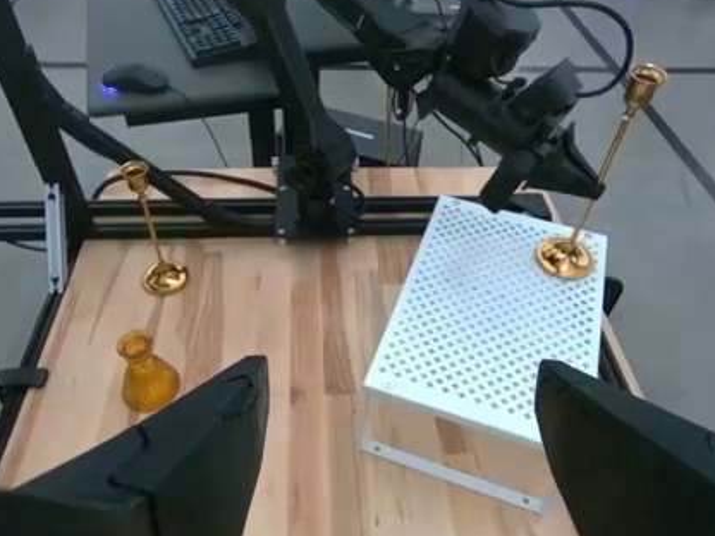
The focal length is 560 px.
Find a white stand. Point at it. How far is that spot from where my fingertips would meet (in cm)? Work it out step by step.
Where the fingertips would meet: at (404, 381), depth ≈ 10.9 cm
White stand: at (490, 316), depth ≈ 60.9 cm
Ahead = object depth - fingertip depth = 60.9 - 10.9 = 50.0 cm
Right of the fingertips ≈ 14.3 cm
Down from the fingertips ≈ 1.5 cm
Total distance = √(ahead² + right² + down²) = √(50.0² + 14.3² + 1.5²) = 52.0 cm
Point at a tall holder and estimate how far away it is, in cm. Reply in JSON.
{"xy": [566, 260], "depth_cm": 66.6}
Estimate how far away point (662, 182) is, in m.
2.528
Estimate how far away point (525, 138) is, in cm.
55.6
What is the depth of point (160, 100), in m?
1.018
